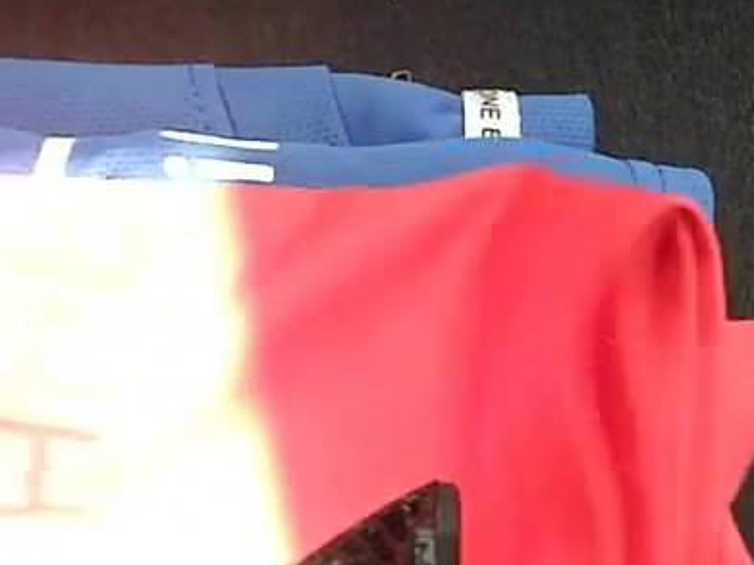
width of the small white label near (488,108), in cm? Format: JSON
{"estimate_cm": 1.1}
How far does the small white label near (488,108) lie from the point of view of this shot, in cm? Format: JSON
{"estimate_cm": 17.7}
